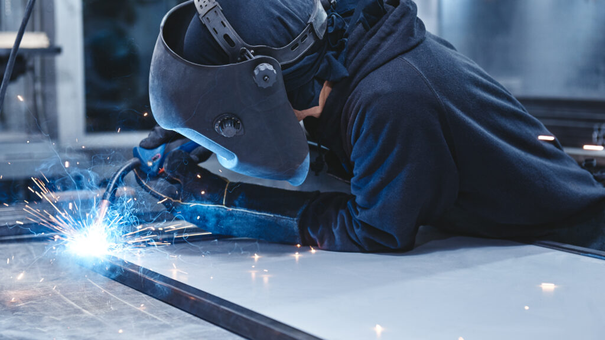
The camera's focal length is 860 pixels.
the torch nozzle depth value = 1.32 m.
depth reading for the spot at [572, 185] = 1.33 m.
camera depth of the spot at [479, 148] = 1.24 m.
direct distance the welding torch seen at [145, 166]–the spot at [67, 233] = 0.16 m.
depth to the spot at [67, 233] = 1.33 m.
